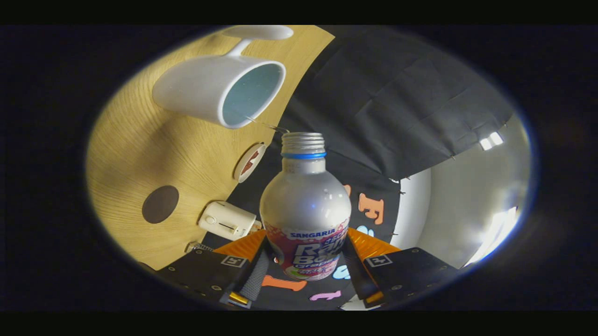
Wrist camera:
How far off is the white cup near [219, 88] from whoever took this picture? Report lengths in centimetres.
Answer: 7.2 centimetres
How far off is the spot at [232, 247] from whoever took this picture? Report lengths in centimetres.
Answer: 9.6 centimetres
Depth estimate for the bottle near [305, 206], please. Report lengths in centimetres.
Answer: 8.5 centimetres
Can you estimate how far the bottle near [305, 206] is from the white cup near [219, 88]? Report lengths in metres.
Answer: 0.101 metres
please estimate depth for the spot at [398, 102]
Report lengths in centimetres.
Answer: 55.1 centimetres
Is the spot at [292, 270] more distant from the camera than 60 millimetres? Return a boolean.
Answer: true
